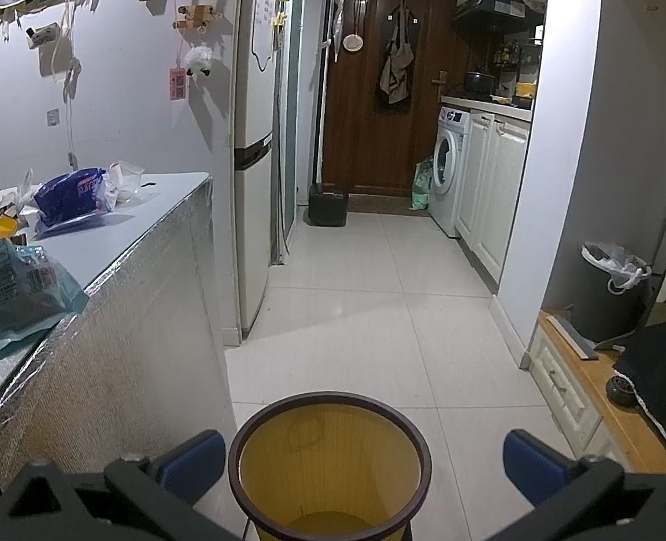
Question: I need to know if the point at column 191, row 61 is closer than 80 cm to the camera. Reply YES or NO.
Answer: NO

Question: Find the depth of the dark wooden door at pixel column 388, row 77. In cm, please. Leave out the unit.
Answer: 306

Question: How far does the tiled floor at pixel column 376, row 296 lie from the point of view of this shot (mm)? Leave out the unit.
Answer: 1975

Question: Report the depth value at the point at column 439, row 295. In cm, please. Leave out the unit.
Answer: 202

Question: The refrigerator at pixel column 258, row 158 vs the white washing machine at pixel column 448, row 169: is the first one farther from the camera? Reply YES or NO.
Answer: NO

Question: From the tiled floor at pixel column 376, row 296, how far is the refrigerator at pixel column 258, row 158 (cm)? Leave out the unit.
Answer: 84

